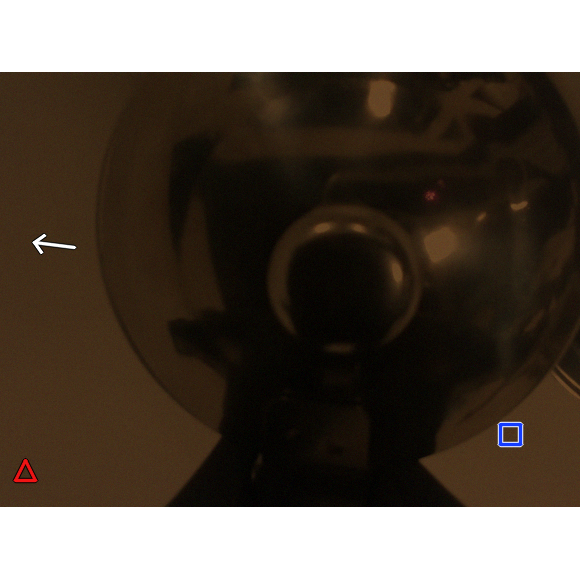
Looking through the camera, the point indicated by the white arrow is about 29 cm away.
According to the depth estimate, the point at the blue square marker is 28 cm from the camera.
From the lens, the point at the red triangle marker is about 30 cm away.
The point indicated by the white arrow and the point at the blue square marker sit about 27 cm from each other.
